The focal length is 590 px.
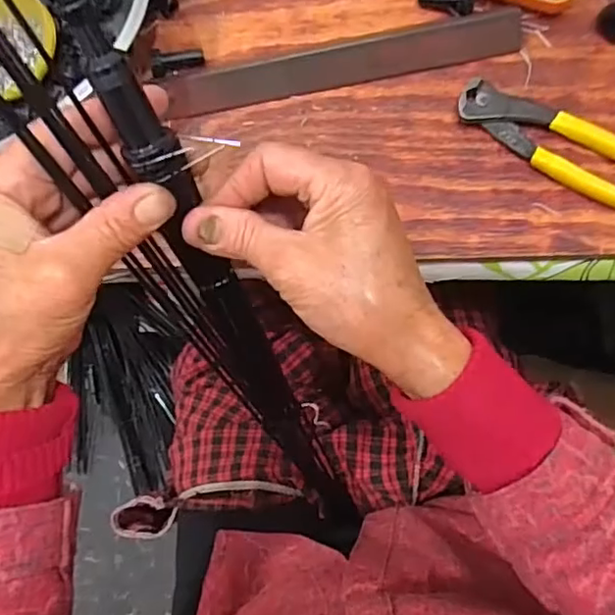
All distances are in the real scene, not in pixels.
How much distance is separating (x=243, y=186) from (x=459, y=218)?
0.588ft

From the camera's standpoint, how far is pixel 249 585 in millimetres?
453

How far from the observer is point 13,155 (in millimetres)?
254

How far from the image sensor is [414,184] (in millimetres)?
404

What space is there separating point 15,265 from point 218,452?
352 millimetres

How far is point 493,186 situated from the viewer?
1.307 feet

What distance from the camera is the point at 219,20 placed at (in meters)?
0.454

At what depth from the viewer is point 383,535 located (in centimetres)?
43.5

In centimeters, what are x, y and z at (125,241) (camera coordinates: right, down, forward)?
(-8.1, -2.9, 26.8)

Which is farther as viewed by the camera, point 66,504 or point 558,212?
point 558,212

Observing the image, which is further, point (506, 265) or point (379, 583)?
point (506, 265)

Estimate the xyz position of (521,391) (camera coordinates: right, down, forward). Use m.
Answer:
(0.096, 0.038, 0.261)

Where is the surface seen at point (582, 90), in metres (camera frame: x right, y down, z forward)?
(0.187, -0.147, 0.403)

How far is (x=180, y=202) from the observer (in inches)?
10.83

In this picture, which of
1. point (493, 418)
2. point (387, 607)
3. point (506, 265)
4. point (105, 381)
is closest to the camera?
point (493, 418)

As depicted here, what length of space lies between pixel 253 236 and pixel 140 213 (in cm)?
5.0

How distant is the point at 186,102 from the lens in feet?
1.422

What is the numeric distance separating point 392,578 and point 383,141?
0.960ft

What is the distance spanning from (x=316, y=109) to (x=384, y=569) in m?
0.319

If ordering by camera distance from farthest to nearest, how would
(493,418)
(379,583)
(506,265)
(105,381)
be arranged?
(105,381), (506,265), (379,583), (493,418)

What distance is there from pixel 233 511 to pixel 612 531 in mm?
352

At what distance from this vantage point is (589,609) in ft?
0.892

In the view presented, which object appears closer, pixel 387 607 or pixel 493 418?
pixel 493 418
